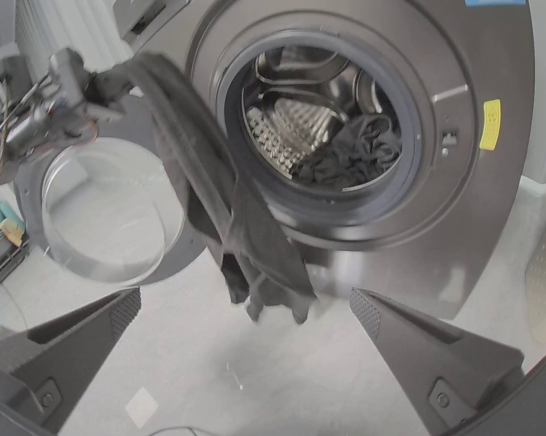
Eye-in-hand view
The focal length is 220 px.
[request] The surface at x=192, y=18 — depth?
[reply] 226 mm
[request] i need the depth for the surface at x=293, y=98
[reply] 572 mm
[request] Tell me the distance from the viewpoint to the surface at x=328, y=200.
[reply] 452 mm
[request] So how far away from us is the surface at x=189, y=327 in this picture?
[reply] 674 mm
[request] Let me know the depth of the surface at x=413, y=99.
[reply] 209 mm
